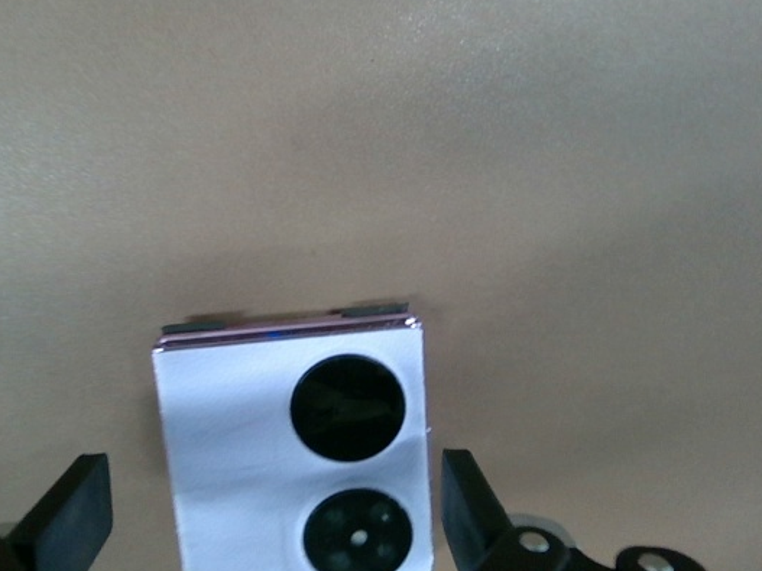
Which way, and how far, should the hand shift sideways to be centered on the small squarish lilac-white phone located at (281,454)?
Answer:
Right by 0.1 centimeters.
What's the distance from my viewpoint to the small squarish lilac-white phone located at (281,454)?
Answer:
15.8 centimeters.
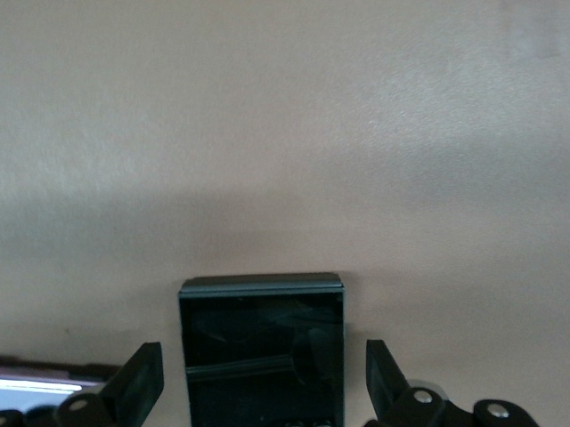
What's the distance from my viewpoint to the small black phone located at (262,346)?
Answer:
15.1 centimeters.
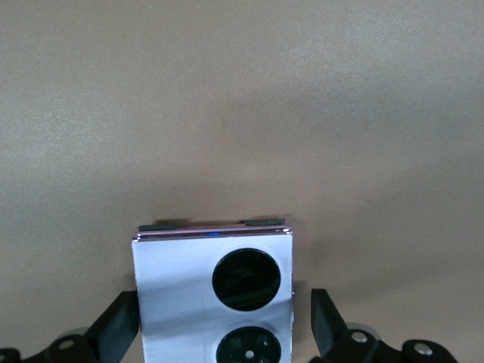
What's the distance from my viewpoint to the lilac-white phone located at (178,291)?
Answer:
13.7 centimeters.
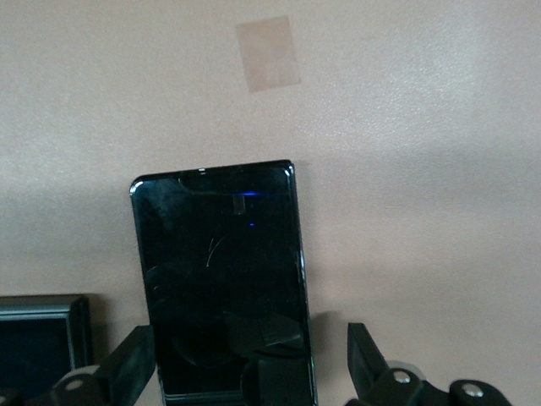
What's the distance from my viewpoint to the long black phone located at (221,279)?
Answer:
14.1 centimeters.
